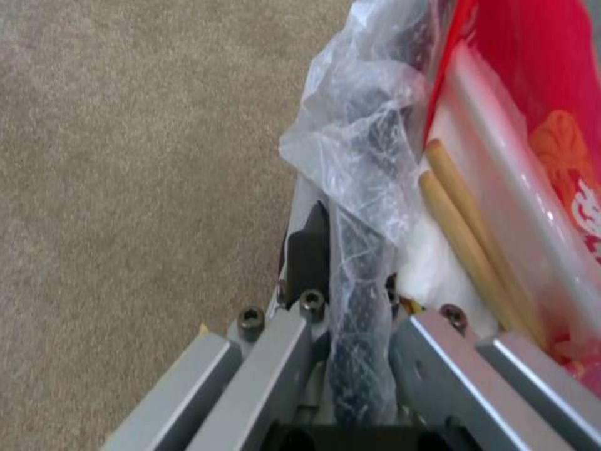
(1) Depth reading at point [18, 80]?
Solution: 32.8 cm.
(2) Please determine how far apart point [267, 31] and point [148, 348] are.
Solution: 37.2 cm.
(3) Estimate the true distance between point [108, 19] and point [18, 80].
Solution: 11.4 cm.
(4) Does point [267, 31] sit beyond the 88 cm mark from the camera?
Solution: No.
